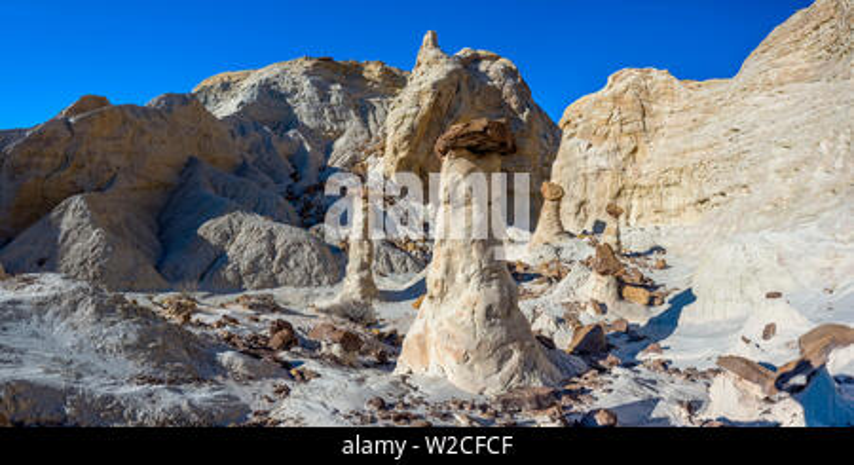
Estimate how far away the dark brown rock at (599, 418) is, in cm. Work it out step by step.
Edges: (580, 419), (618, 419)
Real size ~ 32.8 cm
Apparent size = 618 - 580 = 38 px
Focal length ~ 470 px
Depth = focal length * real size / apparent size = 470 * 32.8 / 38 = 405.7 cm
